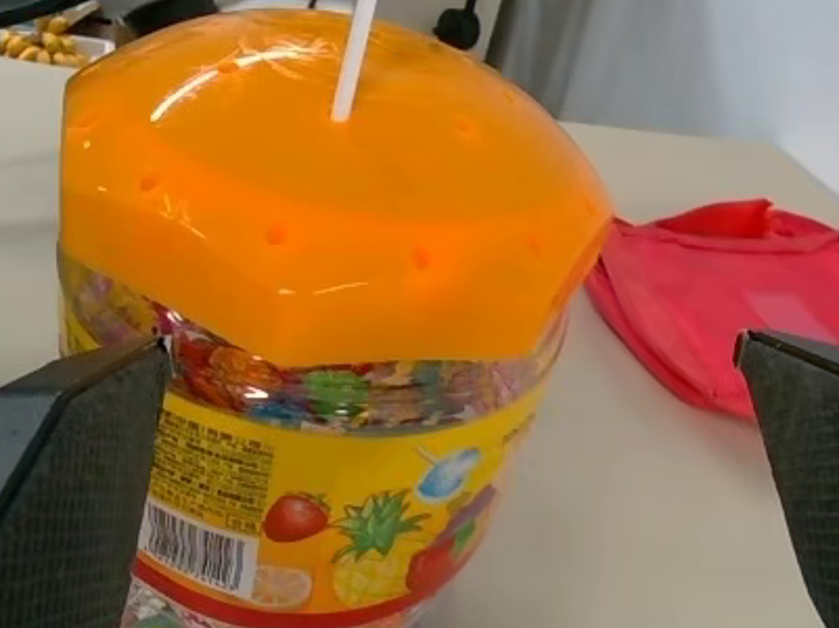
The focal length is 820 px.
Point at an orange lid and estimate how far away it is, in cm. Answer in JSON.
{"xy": [427, 229], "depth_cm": 16.4}
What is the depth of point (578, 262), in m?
0.194
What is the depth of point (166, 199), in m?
0.157
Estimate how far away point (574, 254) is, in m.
0.191
